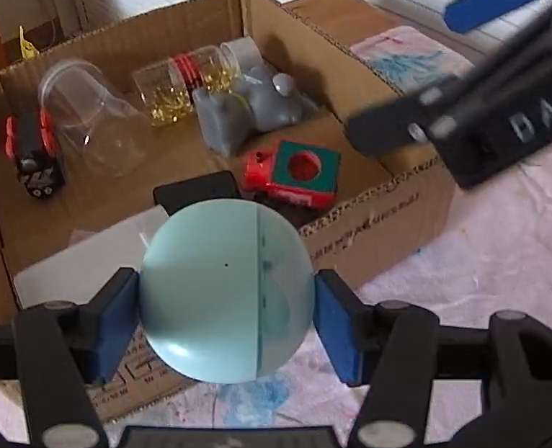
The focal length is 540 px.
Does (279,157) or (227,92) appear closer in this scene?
(279,157)

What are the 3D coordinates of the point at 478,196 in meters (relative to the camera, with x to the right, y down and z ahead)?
(0.136, -0.015, 0.342)

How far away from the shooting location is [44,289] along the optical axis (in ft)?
0.751

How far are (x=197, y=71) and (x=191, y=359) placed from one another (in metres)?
0.252

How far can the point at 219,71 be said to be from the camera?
1.153 feet

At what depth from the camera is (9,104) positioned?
1.167 ft

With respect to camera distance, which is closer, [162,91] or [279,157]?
[279,157]

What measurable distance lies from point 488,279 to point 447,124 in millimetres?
201

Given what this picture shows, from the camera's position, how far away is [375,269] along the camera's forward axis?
0.953 feet

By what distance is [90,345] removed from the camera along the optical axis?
0.101 meters

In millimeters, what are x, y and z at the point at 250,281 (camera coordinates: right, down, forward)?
(-6, 15, 134)

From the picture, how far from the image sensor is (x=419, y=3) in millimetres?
576

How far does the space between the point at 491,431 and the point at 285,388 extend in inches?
8.36

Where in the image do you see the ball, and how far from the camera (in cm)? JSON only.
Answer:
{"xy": [228, 293], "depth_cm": 13.3}

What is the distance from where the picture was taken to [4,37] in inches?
54.03

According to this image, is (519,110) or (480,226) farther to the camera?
(480,226)

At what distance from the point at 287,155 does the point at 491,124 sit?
18.0cm

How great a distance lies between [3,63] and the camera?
3.446ft
